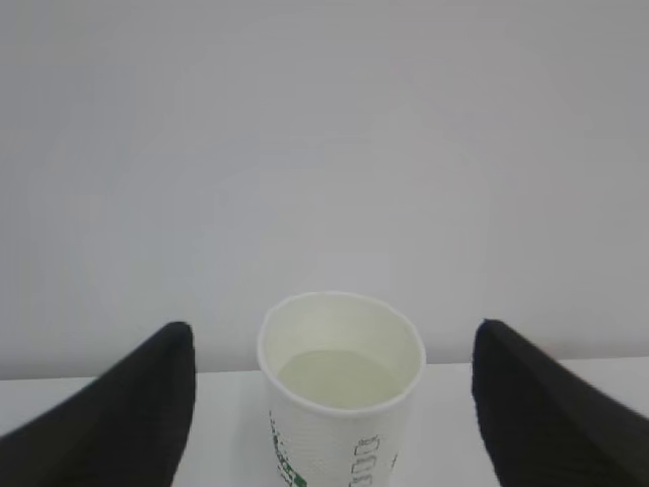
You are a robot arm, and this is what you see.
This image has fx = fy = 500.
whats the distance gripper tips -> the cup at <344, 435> About 110 millimetres.
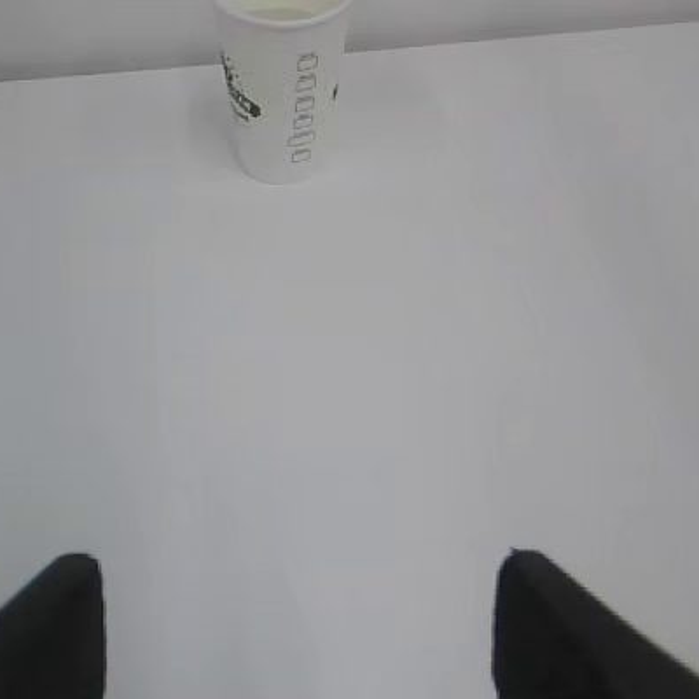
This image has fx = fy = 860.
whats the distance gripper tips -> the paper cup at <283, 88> About 420 millimetres.
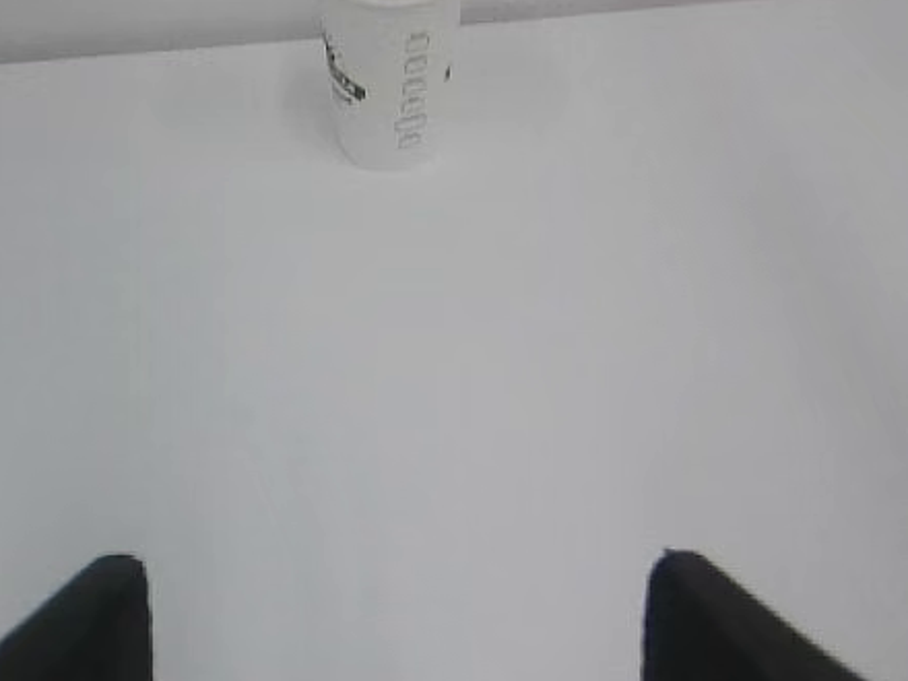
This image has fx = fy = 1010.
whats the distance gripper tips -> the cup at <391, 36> About 426 millimetres.
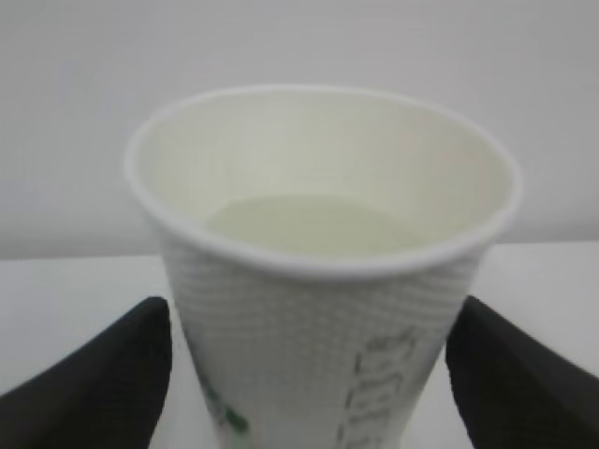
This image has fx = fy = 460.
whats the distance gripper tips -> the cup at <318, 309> About 49 millimetres.
